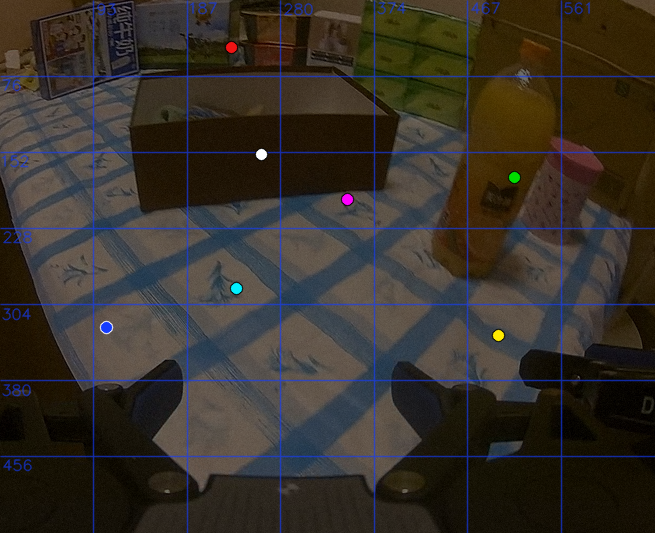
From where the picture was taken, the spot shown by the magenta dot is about 54.0 cm away.
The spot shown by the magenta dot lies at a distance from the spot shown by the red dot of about 71.0 cm.
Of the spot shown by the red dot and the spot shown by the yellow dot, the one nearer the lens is the spot shown by the yellow dot.
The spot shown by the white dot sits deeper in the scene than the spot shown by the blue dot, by 14.0 cm.
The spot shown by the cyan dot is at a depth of 39.1 cm.
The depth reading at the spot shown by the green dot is 36.8 cm.
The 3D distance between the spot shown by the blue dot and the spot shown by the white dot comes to 26.9 cm.
